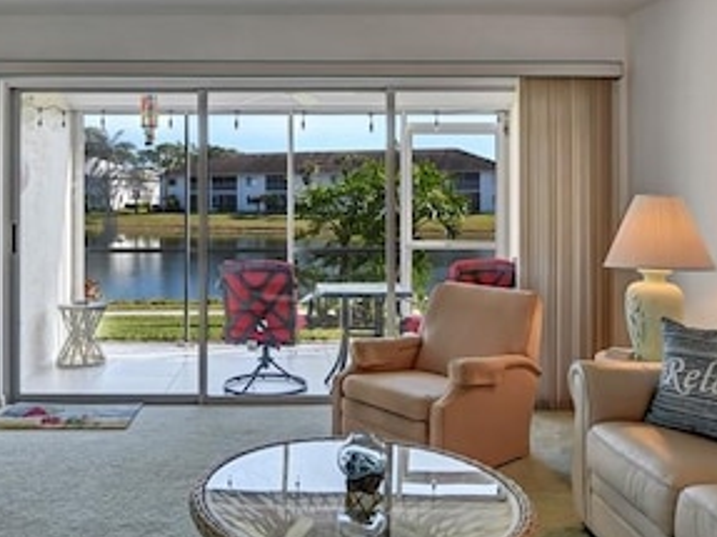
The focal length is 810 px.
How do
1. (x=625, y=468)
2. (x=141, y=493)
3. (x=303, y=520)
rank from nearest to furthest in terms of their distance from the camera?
(x=303, y=520) < (x=625, y=468) < (x=141, y=493)

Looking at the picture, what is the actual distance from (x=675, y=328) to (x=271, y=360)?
2.82 m

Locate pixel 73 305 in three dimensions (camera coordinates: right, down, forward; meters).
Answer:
(-1.94, 0.25, 5.41)

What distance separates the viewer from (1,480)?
367 centimetres

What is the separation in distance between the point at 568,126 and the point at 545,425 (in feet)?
5.84

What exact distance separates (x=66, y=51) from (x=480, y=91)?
2.63 meters

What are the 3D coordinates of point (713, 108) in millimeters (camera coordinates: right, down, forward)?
(1737, -804, 4104)

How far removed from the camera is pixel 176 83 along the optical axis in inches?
193

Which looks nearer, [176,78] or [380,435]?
[380,435]

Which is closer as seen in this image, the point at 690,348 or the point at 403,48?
the point at 690,348

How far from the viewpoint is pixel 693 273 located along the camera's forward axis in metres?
4.38

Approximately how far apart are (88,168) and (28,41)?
928 millimetres

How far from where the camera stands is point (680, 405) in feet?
9.94

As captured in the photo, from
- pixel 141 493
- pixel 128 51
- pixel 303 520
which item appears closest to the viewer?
pixel 303 520

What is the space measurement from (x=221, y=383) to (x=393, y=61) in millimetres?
2321

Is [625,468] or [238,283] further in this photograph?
[238,283]

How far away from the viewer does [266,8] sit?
4.64 m

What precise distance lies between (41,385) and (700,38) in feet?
14.4

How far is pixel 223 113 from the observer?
5.11 meters

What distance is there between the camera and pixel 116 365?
5494 millimetres

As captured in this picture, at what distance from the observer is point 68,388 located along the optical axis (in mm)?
5230

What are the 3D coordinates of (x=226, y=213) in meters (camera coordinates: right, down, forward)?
(-0.87, -0.37, 5.23)

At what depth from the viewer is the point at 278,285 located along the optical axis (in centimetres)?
516
